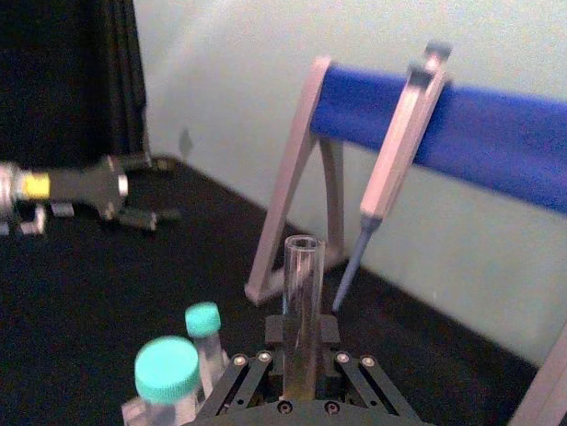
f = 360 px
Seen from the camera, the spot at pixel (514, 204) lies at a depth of 0.362 metres.
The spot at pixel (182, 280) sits 0.461 metres from the camera.
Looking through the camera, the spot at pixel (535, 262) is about 0.361 metres away.
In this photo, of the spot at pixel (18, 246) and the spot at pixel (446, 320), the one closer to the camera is the spot at pixel (446, 320).
